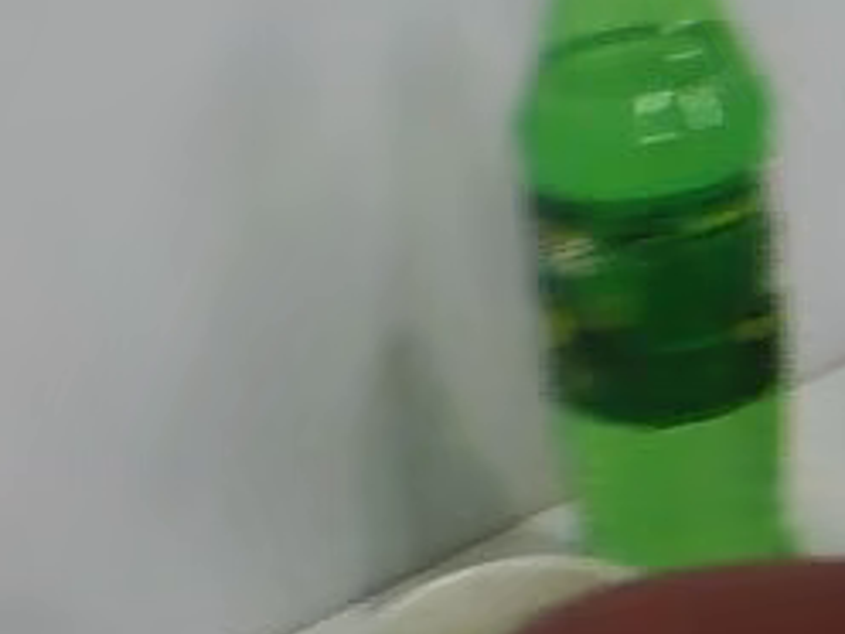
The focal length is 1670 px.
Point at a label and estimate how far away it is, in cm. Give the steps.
Location: (659, 301)
Edges: (547, 318), (770, 293)
Apparent span = sqrt((770 - 547)^2 + (318 - 293)^2) = 224 px
True span: about 5.2 cm
Distance = focal length * true span / apparent span = 1670 * 5.2 / 224 = 38.8 cm
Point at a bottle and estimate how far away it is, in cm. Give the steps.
Location: (645, 114)
Edges: (525, 171), (766, 154)
Apparent span = sqrt((766 - 525)^2 + (171 - 154)^2) = 242 px
True span: about 5.4 cm
Distance = focal length * true span / apparent span = 1670 * 5.4 / 242 = 37.3 cm
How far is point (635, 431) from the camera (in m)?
0.395
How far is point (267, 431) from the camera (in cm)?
47.7
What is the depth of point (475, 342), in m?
0.504
